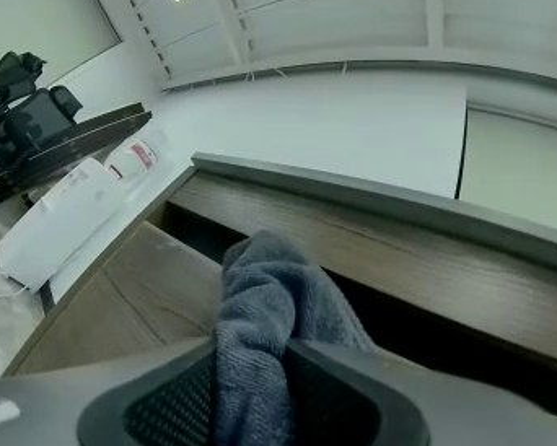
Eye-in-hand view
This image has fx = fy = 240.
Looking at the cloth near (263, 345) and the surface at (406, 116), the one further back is the surface at (406, 116).
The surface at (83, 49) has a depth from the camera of 7.3 ft.
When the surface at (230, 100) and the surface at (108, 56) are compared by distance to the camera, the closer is the surface at (230, 100).
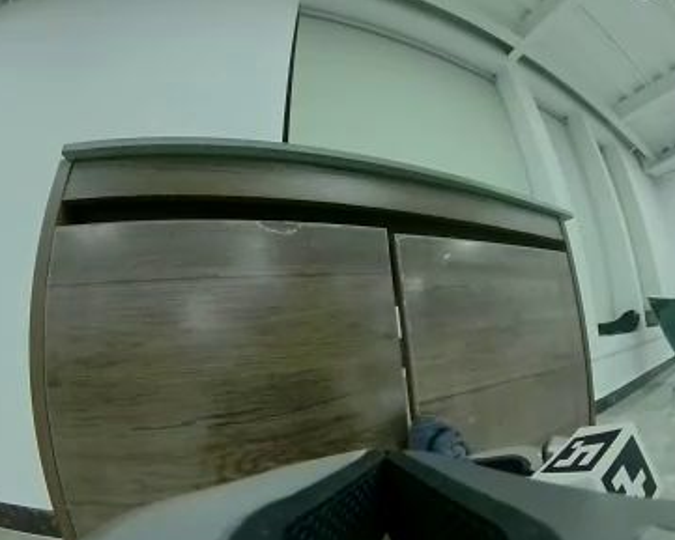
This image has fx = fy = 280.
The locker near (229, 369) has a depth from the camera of 0.8 ft.
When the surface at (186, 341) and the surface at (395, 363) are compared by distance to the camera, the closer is the surface at (186, 341).
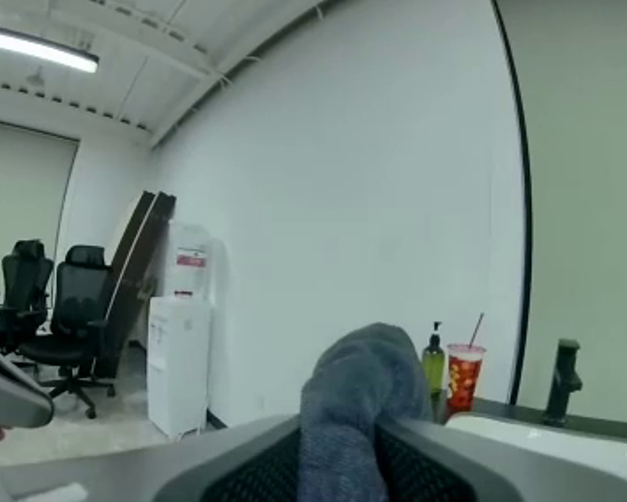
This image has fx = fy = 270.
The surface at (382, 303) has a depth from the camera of 2.8 ft.
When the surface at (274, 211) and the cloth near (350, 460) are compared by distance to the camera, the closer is the cloth near (350, 460).
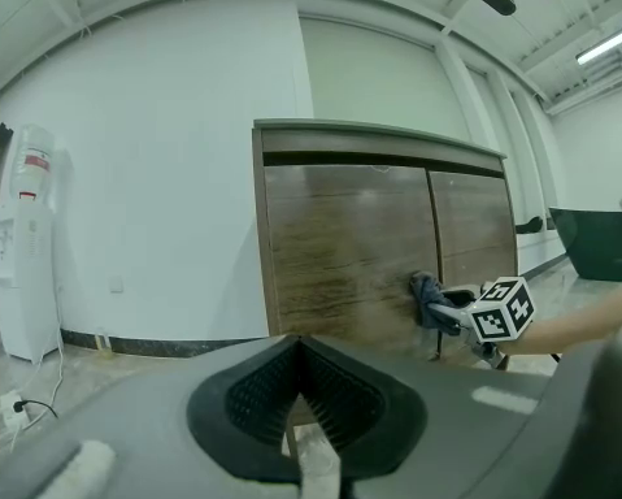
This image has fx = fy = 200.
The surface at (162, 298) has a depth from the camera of 2.4 ft.
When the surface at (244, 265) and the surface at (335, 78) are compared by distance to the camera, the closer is the surface at (244, 265).
